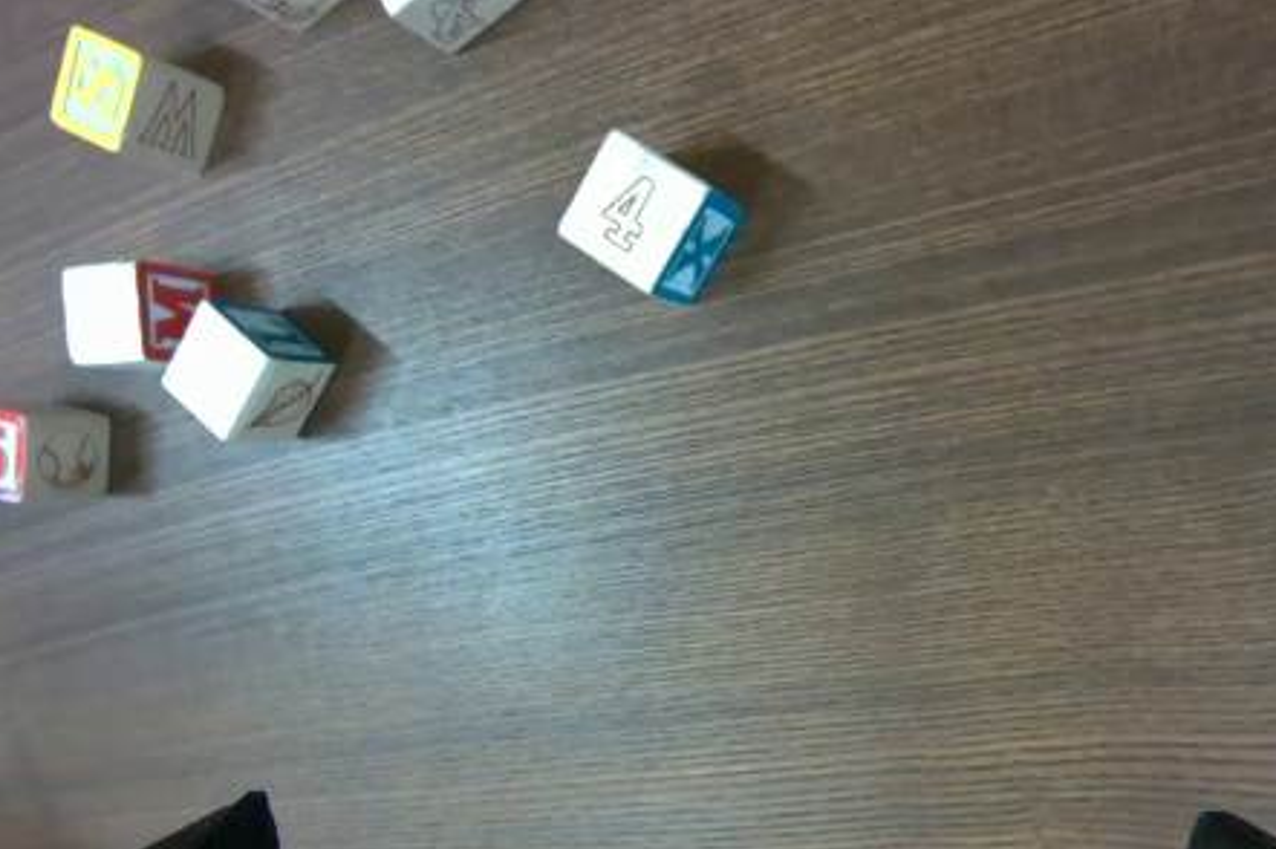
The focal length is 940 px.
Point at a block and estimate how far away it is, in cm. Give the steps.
Position in the image: (650, 220)
Opposite edges: (583, 182), (718, 262)
Size in the image = sqrt((718 - 583)^2 + (262 - 182)^2) = 157 px
Real size: about 3.9 cm
Distance = focal length * real size / size in the image = 940 * 3.9 / 157 = 23.4 cm
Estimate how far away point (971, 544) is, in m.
0.242
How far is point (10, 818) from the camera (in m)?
0.357
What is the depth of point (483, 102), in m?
0.272
